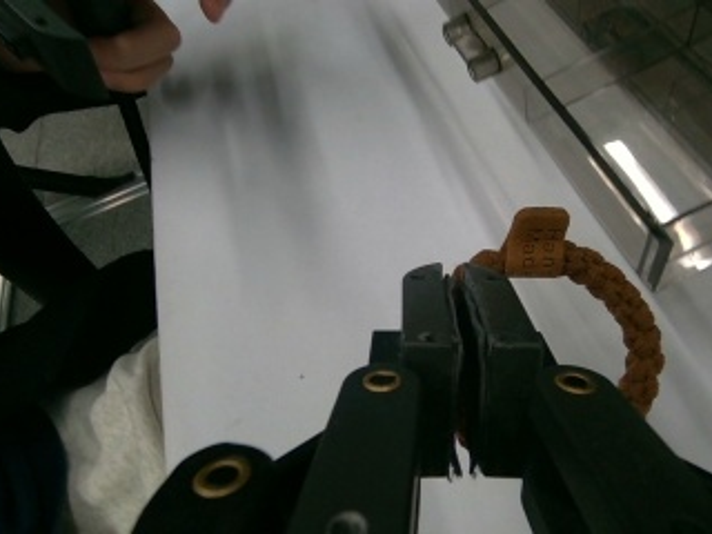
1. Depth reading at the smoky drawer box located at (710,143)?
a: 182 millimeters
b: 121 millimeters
a
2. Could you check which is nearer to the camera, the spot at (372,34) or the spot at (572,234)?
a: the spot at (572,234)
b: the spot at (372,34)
a
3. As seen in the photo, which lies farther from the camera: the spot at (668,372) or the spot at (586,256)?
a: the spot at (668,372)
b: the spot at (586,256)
a
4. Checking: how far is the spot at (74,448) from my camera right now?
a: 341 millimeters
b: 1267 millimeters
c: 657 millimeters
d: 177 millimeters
a
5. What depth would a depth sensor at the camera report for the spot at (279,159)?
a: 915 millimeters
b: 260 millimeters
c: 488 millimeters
b
